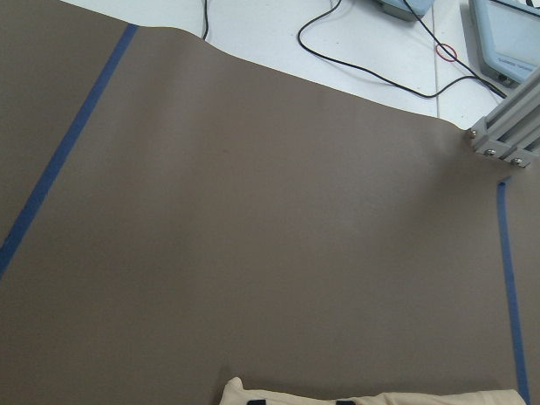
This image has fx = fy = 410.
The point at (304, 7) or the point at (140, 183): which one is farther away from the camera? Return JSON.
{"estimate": "point at (304, 7)"}
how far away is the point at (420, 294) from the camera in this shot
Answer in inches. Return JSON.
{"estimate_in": 13}
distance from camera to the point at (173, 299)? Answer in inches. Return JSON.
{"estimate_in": 11}
